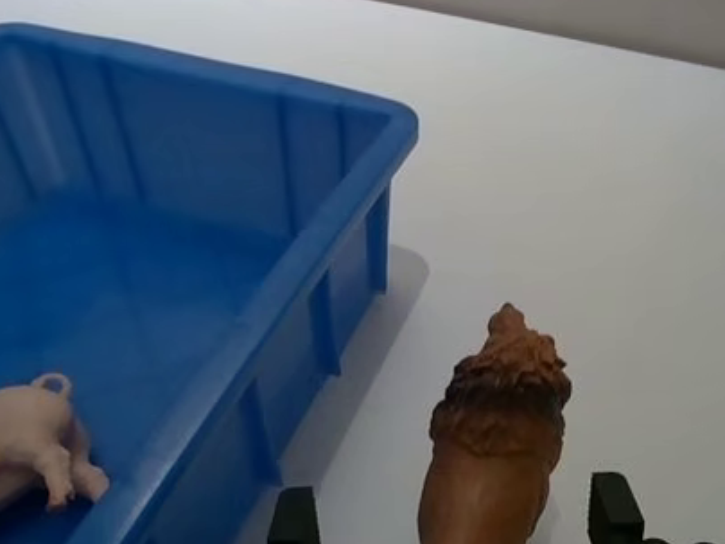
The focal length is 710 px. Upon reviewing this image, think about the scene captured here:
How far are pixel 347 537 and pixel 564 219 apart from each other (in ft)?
0.600

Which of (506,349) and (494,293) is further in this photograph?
(494,293)

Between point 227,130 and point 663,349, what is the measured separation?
188mm

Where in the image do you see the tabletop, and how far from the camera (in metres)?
(724, 250), 0.304 metres

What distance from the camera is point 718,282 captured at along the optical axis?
29.0cm

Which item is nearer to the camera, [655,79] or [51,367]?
[51,367]

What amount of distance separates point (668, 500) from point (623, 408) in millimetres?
38

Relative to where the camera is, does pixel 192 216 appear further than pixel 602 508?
Yes

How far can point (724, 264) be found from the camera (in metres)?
0.297

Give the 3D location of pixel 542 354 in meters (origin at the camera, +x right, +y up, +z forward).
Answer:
(0.044, -0.020, 0.170)

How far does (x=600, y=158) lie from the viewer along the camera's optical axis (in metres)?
0.358

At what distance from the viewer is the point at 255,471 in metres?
0.204

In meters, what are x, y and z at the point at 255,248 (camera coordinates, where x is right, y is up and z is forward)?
(-0.043, 0.009, 0.300)

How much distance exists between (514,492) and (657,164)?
0.249 meters

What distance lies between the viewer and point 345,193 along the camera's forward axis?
216 millimetres

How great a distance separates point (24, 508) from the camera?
0.216 meters

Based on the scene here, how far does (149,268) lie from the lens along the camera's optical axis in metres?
0.291

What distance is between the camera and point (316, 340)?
22.9 centimetres

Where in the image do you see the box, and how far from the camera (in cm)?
(223,79), 27.0 cm
